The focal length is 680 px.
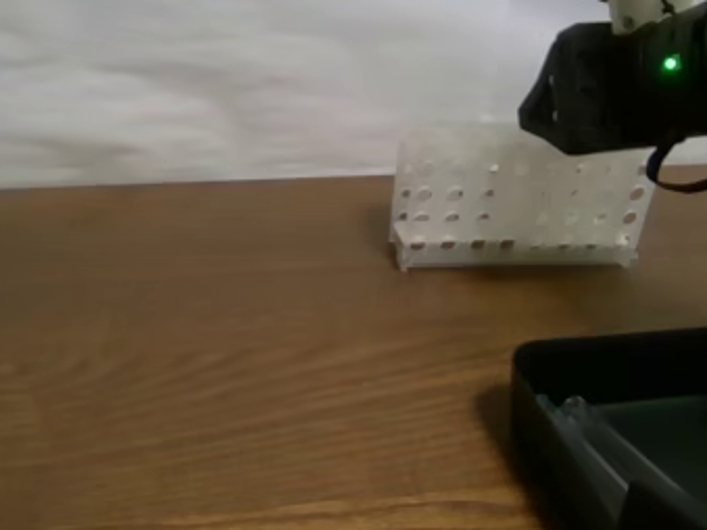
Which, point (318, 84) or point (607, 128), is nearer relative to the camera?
point (607, 128)

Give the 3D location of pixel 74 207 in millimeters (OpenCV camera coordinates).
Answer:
(-242, -50, 564)

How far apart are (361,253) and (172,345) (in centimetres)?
17.6

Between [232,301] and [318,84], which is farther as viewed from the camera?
[318,84]

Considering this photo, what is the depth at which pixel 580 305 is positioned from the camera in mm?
484

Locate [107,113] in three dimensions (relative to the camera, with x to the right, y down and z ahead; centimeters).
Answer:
(-21.6, -13.3, 57.3)

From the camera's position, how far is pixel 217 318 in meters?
0.439

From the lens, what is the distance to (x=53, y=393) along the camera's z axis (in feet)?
1.191

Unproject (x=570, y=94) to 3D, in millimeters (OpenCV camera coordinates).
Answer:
(115, -91, 376)

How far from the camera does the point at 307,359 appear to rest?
1.339 feet

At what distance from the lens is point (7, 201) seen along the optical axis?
0.564 m

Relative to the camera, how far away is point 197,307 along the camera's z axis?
44.7 cm

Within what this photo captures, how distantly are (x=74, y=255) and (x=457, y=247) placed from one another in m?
0.287

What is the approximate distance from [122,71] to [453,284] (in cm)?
32.8

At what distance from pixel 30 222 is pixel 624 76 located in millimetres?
446

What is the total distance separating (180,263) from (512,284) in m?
0.242

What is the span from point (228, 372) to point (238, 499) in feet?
0.309

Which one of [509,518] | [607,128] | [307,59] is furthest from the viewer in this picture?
[307,59]

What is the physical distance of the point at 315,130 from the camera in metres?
0.623

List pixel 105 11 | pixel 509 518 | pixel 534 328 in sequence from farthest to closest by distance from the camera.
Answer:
pixel 105 11 > pixel 534 328 > pixel 509 518

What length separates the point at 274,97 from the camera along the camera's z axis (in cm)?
59.9

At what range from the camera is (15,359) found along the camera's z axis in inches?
15.11

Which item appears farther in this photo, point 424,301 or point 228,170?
point 228,170
